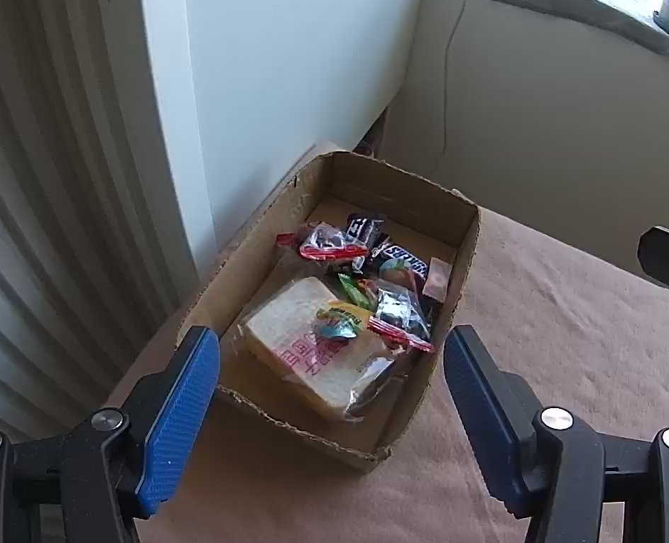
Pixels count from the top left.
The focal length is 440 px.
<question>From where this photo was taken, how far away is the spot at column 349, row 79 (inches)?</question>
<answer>approximately 21.4 inches</answer>
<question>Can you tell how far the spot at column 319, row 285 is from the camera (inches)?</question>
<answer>approximately 14.0 inches</answer>
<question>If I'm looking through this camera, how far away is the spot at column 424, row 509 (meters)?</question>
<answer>approximately 0.285 meters</answer>
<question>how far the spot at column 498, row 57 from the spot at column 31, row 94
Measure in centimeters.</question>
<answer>approximately 73.9 centimeters</answer>
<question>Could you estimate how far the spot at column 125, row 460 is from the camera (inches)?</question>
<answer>approximately 2.8 inches</answer>
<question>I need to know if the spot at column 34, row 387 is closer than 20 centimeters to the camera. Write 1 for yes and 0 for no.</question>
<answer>0</answer>
